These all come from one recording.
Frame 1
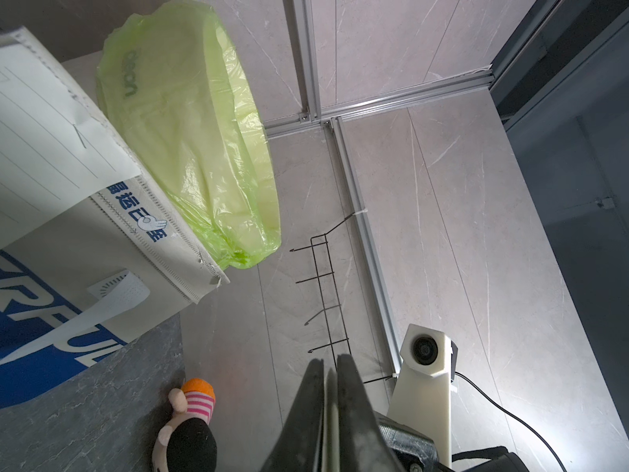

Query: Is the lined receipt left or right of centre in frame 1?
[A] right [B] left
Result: B
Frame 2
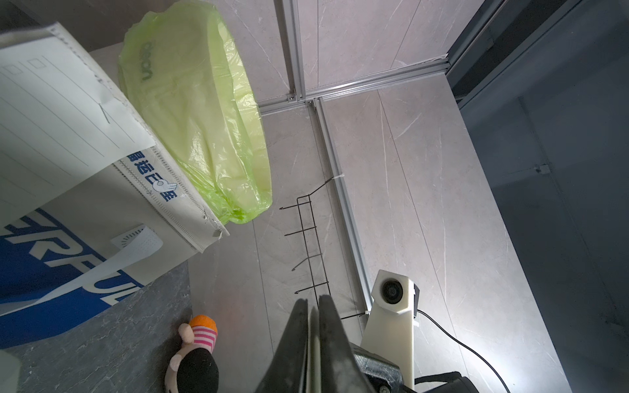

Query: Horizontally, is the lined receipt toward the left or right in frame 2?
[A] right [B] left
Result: B
